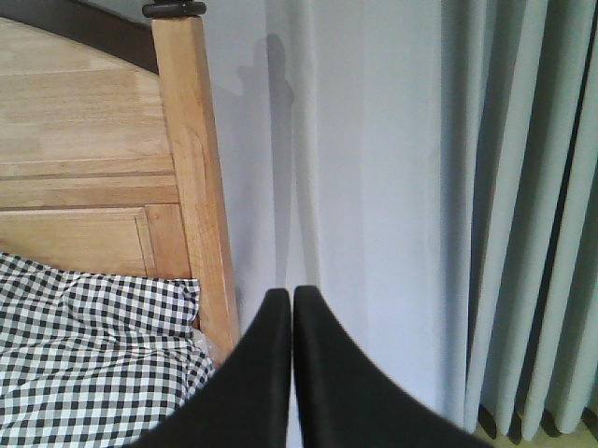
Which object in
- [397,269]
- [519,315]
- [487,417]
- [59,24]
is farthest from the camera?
[487,417]

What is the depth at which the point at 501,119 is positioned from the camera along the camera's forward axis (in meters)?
0.88

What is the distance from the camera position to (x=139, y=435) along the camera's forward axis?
1.992 ft

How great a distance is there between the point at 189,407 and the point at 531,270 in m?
1.05

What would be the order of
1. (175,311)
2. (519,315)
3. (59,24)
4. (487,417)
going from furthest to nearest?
(487,417) > (519,315) > (175,311) > (59,24)

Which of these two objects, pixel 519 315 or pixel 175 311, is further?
pixel 519 315

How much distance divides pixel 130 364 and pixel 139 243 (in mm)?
216

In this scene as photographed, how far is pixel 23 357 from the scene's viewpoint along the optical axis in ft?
2.24

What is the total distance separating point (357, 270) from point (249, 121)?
34.9cm

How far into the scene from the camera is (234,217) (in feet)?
2.96

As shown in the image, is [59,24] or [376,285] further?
[376,285]

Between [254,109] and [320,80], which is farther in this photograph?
[254,109]

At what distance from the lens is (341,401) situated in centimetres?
7.0

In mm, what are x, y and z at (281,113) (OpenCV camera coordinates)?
(-15, -165, 849)

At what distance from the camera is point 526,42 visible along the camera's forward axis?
82.0cm

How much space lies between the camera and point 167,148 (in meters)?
0.75

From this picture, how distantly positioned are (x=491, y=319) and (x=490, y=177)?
1.053 ft

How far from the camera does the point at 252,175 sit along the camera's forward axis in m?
0.89

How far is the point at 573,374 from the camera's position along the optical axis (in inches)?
42.05

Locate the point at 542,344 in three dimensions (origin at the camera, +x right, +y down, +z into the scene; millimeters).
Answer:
(551, 309, 1024)

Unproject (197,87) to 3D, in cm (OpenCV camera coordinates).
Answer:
(-14.0, -17.7, 70.5)

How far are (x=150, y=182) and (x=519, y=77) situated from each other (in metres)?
0.68

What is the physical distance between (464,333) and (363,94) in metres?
0.58
